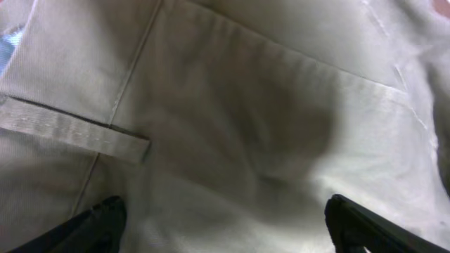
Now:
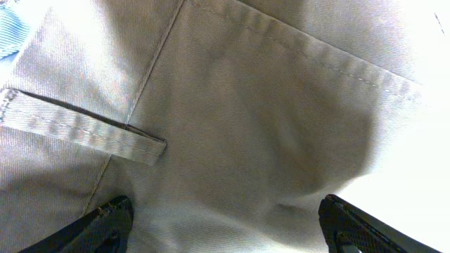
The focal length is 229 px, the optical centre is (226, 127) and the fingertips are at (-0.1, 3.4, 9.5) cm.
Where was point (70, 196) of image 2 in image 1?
[59, 196]
